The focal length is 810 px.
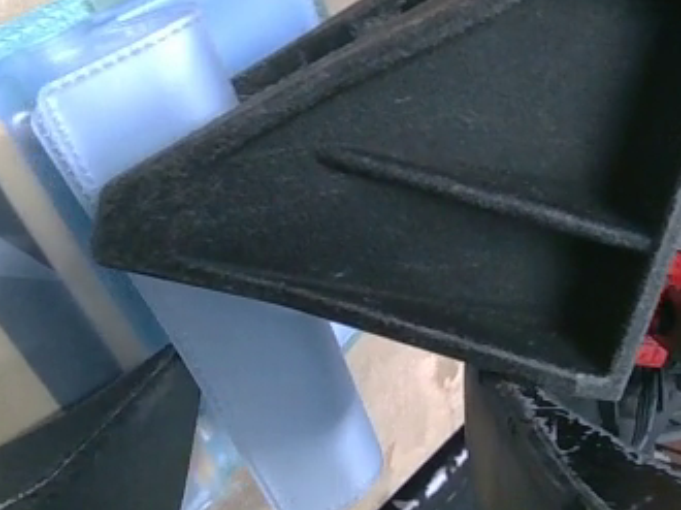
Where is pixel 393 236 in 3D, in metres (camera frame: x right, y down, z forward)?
(0.007, -0.003, 0.111)

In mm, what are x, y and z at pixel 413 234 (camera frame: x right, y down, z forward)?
(10, -3, 111)

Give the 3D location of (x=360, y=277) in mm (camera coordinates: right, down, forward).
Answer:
(3, 3, 113)

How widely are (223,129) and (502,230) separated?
0.134 feet

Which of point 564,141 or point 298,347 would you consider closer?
point 564,141

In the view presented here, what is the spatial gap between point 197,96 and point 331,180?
28 mm

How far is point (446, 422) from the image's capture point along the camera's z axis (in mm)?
254

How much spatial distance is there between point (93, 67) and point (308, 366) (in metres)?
0.061

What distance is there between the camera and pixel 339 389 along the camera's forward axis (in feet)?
0.479

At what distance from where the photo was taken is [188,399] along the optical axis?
0.133 metres

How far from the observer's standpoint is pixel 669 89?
106mm

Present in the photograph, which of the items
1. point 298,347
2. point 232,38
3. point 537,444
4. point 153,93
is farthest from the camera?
point 232,38

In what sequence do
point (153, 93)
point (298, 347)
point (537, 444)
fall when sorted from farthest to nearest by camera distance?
point (298, 347) → point (153, 93) → point (537, 444)

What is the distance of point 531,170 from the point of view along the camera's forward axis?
0.110 metres

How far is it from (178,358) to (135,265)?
0.089ft

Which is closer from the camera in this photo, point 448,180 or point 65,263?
point 448,180

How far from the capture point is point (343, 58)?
0.104 m

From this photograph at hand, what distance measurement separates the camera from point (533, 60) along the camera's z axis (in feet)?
0.346

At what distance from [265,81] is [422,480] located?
0.151 m

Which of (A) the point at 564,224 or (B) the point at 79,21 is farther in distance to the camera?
(B) the point at 79,21

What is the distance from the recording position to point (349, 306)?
4.40 inches

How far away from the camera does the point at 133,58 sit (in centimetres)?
11.7

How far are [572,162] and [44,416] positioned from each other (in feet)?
0.325
